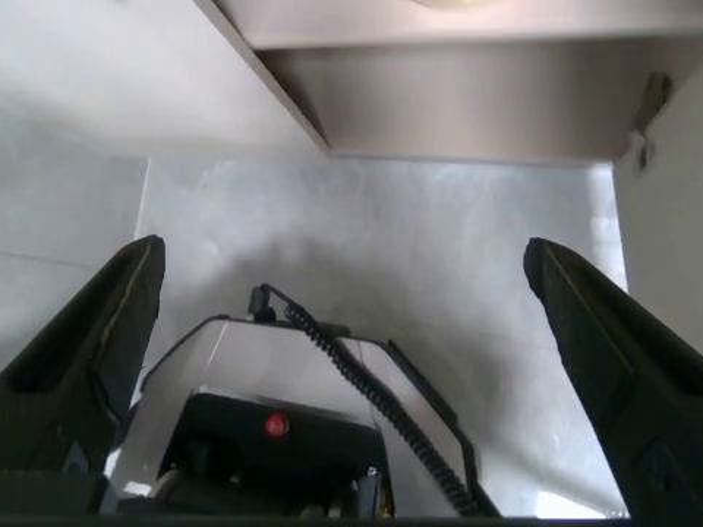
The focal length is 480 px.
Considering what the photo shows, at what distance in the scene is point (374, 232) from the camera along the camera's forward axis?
82.8cm

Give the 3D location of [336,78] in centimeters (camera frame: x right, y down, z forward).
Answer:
(-2.5, -27.5, 71.0)

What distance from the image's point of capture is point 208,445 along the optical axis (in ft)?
1.948

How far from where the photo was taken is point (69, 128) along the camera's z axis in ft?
2.307

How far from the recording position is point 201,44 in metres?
0.419

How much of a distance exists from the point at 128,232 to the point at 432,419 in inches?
27.62

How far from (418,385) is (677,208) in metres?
0.300

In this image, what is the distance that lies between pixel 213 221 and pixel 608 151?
0.653m

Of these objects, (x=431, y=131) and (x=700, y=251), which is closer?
(x=700, y=251)

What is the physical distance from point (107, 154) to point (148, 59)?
0.447m

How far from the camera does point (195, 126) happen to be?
0.638 metres

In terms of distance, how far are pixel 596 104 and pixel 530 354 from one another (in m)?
0.359

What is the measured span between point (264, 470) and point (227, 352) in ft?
0.496

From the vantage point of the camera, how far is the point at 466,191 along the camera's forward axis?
2.618 feet

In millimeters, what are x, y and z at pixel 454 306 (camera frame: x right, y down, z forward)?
(161, 69, 780)

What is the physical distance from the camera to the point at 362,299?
2.684ft

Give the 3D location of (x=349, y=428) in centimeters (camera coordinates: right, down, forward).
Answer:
(-0.4, 18.9, 55.2)

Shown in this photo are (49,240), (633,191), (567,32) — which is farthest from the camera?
(49,240)

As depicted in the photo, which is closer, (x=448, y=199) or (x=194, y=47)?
(x=194, y=47)

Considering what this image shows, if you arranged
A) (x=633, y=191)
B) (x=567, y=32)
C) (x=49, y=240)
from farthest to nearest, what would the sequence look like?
(x=49, y=240) → (x=633, y=191) → (x=567, y=32)

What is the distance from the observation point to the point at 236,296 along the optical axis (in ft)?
2.873

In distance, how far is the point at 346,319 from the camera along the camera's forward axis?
2.690ft
